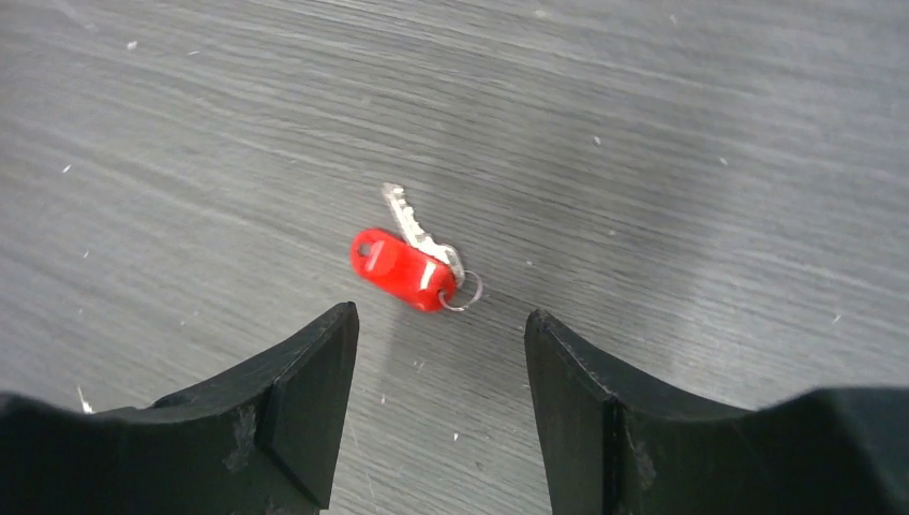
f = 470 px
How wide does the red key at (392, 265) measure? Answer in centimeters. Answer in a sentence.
The true width of the red key at (392, 265) is 2.1 centimeters.

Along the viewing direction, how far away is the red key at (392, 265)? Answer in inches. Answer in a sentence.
The range from the camera to the red key at (392, 265) is 7.5 inches.

